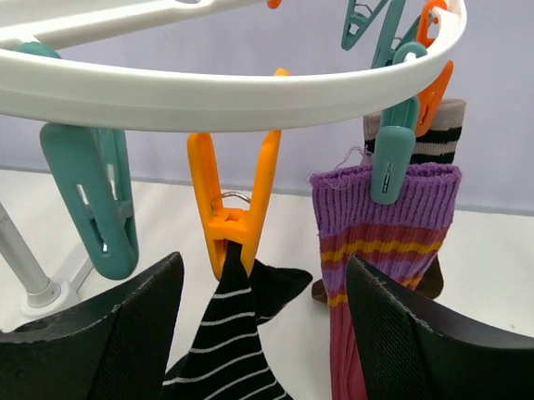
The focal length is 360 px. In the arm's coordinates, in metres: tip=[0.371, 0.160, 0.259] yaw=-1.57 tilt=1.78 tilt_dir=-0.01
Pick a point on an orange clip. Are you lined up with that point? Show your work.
Orange clip: at (234, 218)
Spot straight below the gripper: (263, 265)
Offset right in the image ~ -0.010 m
Offset up in the image ~ 0.002 m
Image right, in the arm's axes = (cos(yaw), sin(yaw)) = (cos(-1.57), sin(-1.57)) = (0.001, -1.000)
Image up, in the arm's axes = (-sin(yaw), cos(yaw)) = (1.000, 0.001)
Move = offset right * image right + offset up * image up = -0.010 * (0.001, -1.000) + 0.002 * (1.000, 0.001) = (0.002, 0.010) m
New position = tip + move = (0.371, 0.160) + (0.002, 0.010) = (0.373, 0.170) m
Distance to move = sqrt(0.002**2 + 0.010**2) = 0.010 m
Lined up (within 0.02 m)? 0.010 < 0.02, so yes
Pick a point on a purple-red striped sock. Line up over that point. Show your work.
Purple-red striped sock: at (380, 241)
Spot straight below the gripper: (263, 265)
Offset right in the image ~ 0.061 m
Offset up in the image ~ 0.044 m
Image right, in the arm's axes = (cos(yaw), sin(yaw)) = (cos(-1.57), sin(-1.57)) = (0.001, -1.000)
Image up, in the arm's axes = (-sin(yaw), cos(yaw)) = (1.000, 0.001)
Move = offset right * image right + offset up * image up = 0.061 * (0.001, -1.000) + 0.044 * (1.000, 0.001) = (0.044, -0.061) m
New position = tip + move = (0.371, 0.160) + (0.044, -0.061) = (0.415, 0.099) m
Distance to move = sqrt(0.044**2 + (-0.061)**2) = 0.075 m
Lined up before the move (within 0.02 m)? 0.075 >= 0.02, so no
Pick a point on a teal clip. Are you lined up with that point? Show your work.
Teal clip: at (391, 162)
Spot straight below the gripper: (263, 265)
Offset right in the image ~ 0.059 m
Offset up in the image ~ 0.038 m
Image right, in the arm's axes = (cos(yaw), sin(yaw)) = (cos(-1.57), sin(-1.57)) = (0.001, -1.000)
Image up, in the arm's axes = (-sin(yaw), cos(yaw)) = (1.000, 0.001)
Move = offset right * image right + offset up * image up = 0.059 * (0.001, -1.000) + 0.038 * (1.000, 0.001) = (0.038, -0.059) m
New position = tip + move = (0.371, 0.160) + (0.038, -0.059) = (0.409, 0.101) m
Distance to move = sqrt(0.038**2 + (-0.059)**2) = 0.070 m
Lined up (within 0.02 m)? 0.070 >= 0.02, so no
